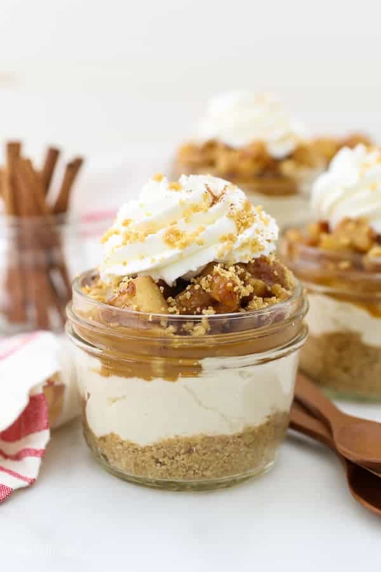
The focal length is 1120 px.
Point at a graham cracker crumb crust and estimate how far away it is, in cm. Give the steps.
Location: (194, 453)
Endpoints: (99, 455), (280, 442)
Apparent span = sqrt((280 - 99)**2 + (455 - 442)**2) = 181 px
Real span ~ 5.4 cm
Distance = focal length * real span / apparent span = 1120 * 5.4 / 181 = 33.4 cm
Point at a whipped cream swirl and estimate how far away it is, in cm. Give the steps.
Location: (185, 229)
Endpoints: (103, 243), (270, 217)
Apparent span = sqrt((270 - 103)**2 + (243 - 217)**2) = 169 px
Real span ~ 5.1 cm
Distance = focal length * real span / apparent span = 1120 * 5.1 / 169 = 33.8 cm
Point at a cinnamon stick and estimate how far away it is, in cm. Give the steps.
Location: (67, 185)
Endpoints: (57, 213), (77, 157)
Apparent span = sqrt((77 - 57)**2 + (213 - 157)**2) = 59 px
Real span ~ 2.6 cm
Distance = focal length * real span / apparent span = 1120 * 2.6 / 59 = 49.4 cm
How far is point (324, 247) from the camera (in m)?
0.410
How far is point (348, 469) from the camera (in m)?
0.341
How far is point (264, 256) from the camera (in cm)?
34.6
